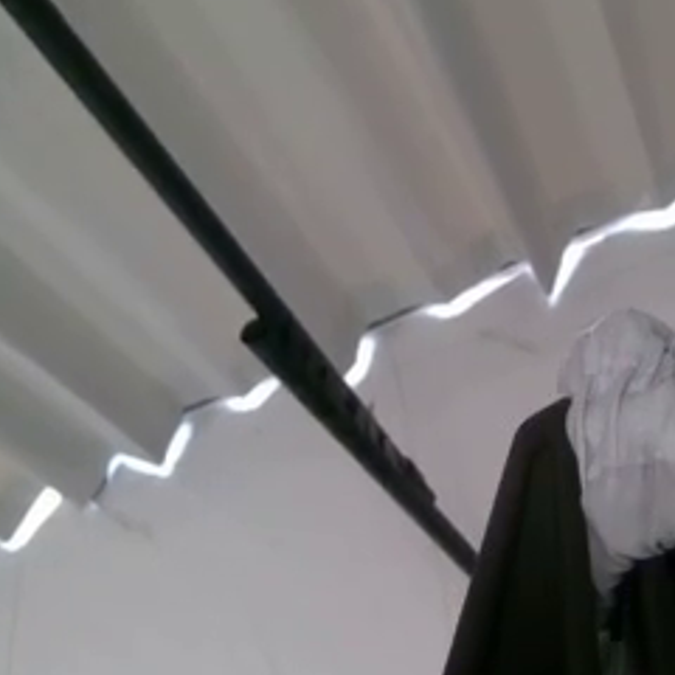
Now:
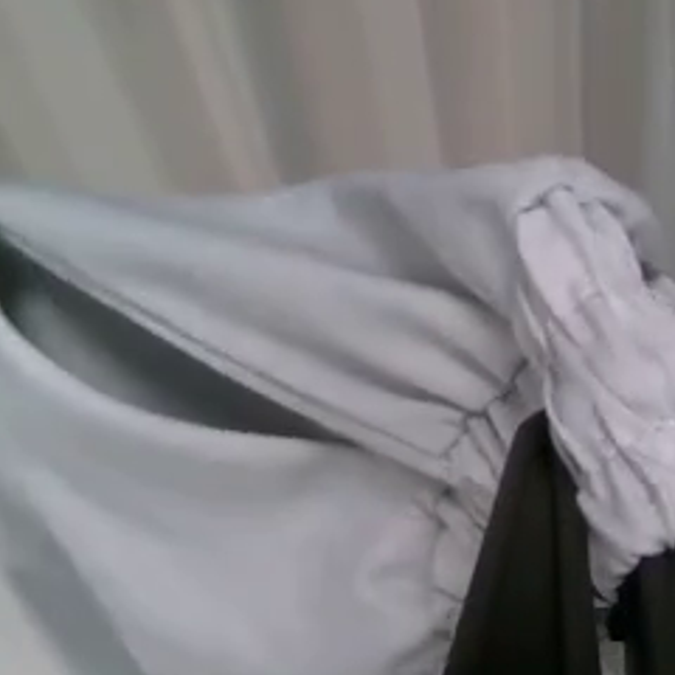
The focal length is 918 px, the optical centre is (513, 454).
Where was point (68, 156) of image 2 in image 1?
[241, 78]
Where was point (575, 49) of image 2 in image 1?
out of view
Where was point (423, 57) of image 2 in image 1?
out of view
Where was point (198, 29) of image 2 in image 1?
out of view
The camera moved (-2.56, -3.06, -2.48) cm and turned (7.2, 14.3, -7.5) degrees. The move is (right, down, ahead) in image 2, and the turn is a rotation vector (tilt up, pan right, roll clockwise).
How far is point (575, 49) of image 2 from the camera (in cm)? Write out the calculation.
In image 1: out of view, so can't triangulate
Estimated depth ~ 125.7 cm
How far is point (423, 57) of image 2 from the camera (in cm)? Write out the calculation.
In image 1: out of view, so can't triangulate
Estimated depth ~ 122.1 cm
